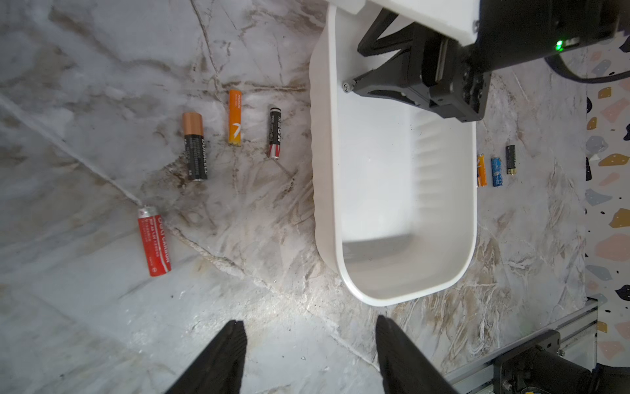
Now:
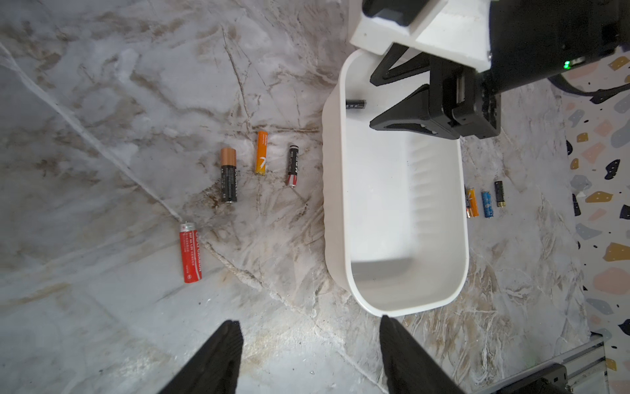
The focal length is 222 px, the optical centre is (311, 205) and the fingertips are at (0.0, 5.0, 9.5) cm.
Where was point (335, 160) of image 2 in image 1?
[323, 129]
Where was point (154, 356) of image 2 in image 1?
[123, 356]
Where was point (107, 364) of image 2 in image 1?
[68, 368]
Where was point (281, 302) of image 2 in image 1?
[267, 289]
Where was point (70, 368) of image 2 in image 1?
[23, 375]
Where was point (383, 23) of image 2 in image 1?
out of view
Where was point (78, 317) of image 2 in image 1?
[25, 320]
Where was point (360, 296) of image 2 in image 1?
[353, 285]
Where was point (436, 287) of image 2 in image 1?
[438, 268]
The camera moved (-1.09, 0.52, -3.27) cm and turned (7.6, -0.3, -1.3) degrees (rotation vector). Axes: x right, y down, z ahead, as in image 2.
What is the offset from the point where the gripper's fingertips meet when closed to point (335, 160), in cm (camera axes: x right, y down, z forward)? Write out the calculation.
Same point in image 1: (323, 129)
Lens distortion: small
Without the rotation = (323, 129) rotated by (-7.6, 0.3, 1.3) degrees = (325, 161)
Disparity in x = 325 - 335 = -10 px
Pixels from centre = 325 - 311 = 14 px
Depth = (focal length × move right - pixels from centre × move ahead) / disparity = (222 × (-1.09) - 14 × (-3.27)) / (-10) = (-241.98 - (-45.78)) / (-10) = -196.2 / (-10) = 19.6 cm
Right of the camera ≈ 2.1 cm
Down from the camera ≈ -3.7 cm
From the fingertips = (right, down, depth) - fingertips = (2.1, -3.7, 19.6) - (0.0, 5.0, 9.5) = (2.1, -8.7, 10.1) cm
If I closed now, would that point be between the fingertips? no
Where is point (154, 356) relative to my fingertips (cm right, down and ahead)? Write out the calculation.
Same point in image 1: (123, 356)
Lens distortion: small
Without the rotation = (123, 356) rotated by (-7.6, 0.3, 1.3) degrees = (101, 398)
Disparity in x = 101 - 154 = -53 px
Pixels from centre = 101 - 311 = -210 px
Depth = (focal length × move right - pixels from centre × move ahead) / disparity = (222 × (-1.09) - (-210) × (-3.27)) / (-53) = (-241.98 - 686.7) / (-53) = -928.68 / (-53) = 17.5 cm
Right of the camera ≈ -12.5 cm
Down from the camera ≈ 11.2 cm
From the fingertips = (right, down, depth) - fingertips = (-12.5, 11.2, 17.5) - (0.0, 5.0, 9.5) = (-12.5, 6.2, 8.0) cm
If I closed now, would that point be between the fingertips? no
